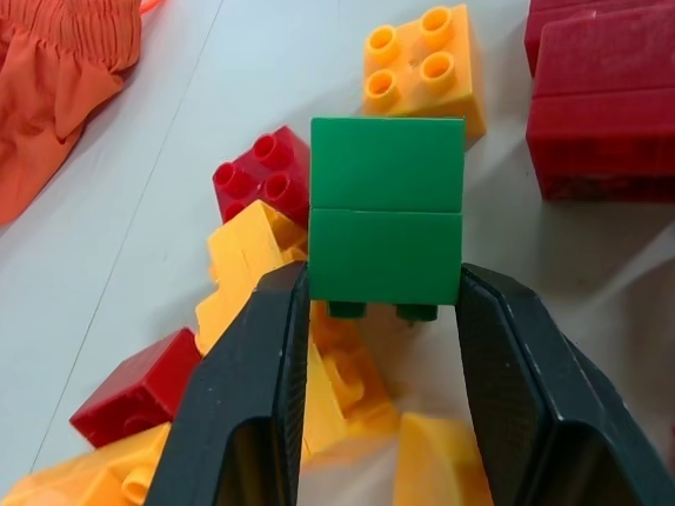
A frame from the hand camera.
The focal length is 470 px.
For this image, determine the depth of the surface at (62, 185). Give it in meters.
0.257 meters.

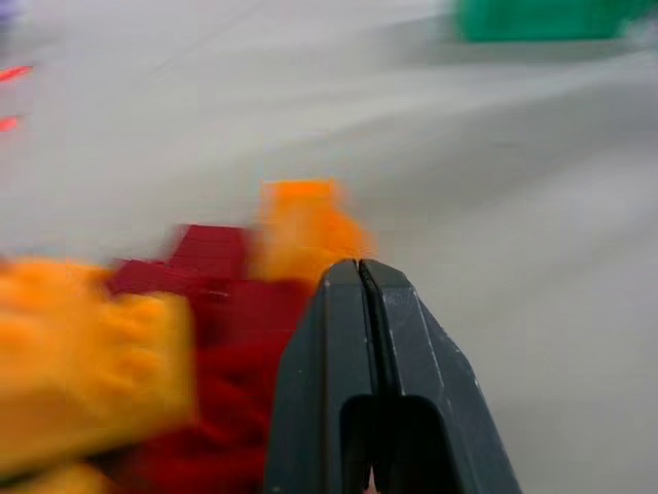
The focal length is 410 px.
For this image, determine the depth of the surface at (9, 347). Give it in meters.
0.101 meters.

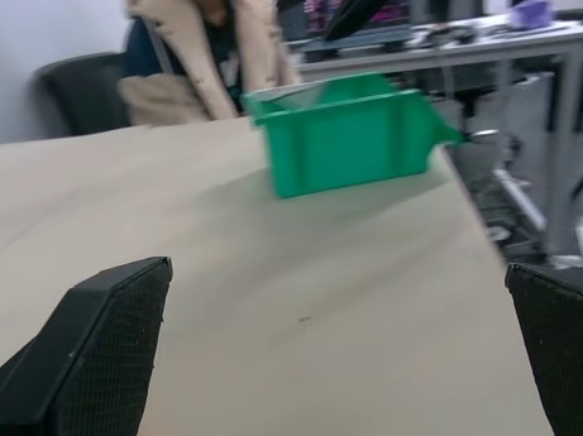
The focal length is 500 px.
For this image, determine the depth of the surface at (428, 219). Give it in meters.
0.392 meters.

